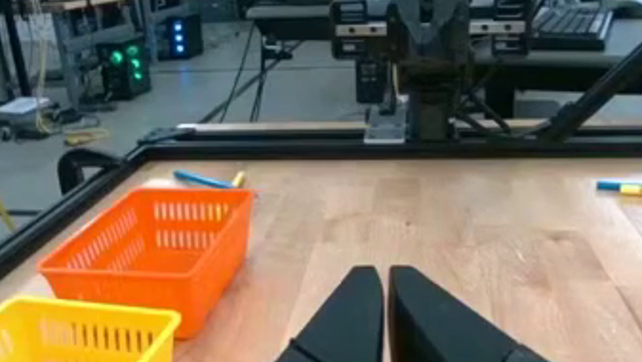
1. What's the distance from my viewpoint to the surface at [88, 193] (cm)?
Around 66.9 cm
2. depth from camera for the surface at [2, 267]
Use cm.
Around 52.2 cm
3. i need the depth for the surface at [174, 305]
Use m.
Around 0.399 m
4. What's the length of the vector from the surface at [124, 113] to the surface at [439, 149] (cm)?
Around 414.3 cm
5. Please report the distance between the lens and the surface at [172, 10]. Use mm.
Around 5586 mm
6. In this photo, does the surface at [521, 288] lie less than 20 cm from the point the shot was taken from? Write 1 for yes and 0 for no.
0
